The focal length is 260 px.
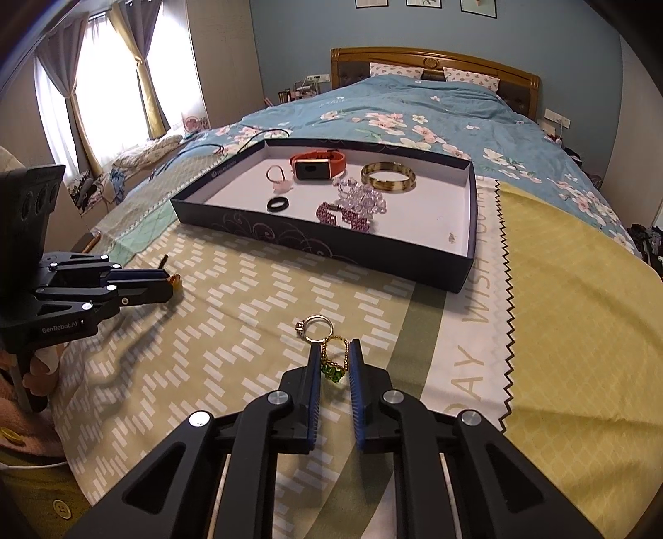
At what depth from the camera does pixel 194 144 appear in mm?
854

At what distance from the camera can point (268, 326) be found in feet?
0.51

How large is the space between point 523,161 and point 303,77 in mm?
2385

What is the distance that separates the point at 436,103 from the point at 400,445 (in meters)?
1.57

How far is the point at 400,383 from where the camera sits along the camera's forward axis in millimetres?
124

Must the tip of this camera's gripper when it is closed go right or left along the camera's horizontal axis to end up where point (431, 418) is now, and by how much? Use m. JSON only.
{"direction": "right", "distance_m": 0.030}

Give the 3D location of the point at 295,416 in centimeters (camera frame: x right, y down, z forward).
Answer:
(-1.2, 4.2, 7.5)

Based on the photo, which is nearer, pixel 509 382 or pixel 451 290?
pixel 509 382

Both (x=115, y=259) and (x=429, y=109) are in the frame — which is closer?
(x=115, y=259)

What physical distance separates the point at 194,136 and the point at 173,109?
1.552 ft

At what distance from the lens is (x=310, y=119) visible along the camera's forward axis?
852 millimetres

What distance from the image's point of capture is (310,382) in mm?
91

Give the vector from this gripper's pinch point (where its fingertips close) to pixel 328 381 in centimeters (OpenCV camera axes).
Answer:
(-0.3, 1.4, 0.0)

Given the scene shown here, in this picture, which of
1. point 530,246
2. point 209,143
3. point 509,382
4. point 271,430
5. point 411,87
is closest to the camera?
point 271,430

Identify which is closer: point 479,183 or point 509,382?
point 509,382

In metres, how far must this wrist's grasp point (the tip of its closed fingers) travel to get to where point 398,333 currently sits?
0.04

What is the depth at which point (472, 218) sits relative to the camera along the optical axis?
6.94 inches

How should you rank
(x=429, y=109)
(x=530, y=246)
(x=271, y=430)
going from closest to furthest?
1. (x=271, y=430)
2. (x=530, y=246)
3. (x=429, y=109)

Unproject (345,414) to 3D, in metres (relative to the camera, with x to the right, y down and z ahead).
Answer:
(0.006, 0.064, 0.117)

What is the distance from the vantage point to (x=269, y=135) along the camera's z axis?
822mm

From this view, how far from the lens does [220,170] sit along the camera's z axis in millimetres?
286

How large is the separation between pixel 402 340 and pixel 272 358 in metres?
0.08

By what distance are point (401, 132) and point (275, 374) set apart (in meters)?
0.66

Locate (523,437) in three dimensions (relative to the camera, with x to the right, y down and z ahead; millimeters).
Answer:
(102, 80, 89)

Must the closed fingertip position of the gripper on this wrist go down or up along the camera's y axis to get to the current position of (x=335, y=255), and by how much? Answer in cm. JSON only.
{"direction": "up", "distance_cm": 6.0}

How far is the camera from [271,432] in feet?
0.22

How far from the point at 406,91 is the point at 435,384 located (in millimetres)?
1850
